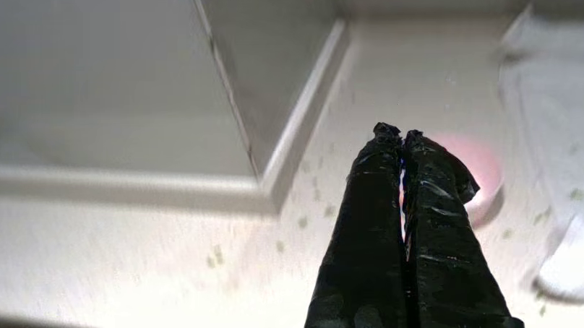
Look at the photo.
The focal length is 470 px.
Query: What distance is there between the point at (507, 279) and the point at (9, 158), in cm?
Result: 59.4
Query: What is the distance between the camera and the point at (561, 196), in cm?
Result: 47.0
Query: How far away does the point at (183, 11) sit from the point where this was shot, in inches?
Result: 16.0
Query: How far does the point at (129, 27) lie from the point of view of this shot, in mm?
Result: 435
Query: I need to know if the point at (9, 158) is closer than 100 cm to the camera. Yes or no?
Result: yes
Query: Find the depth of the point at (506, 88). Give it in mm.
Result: 622
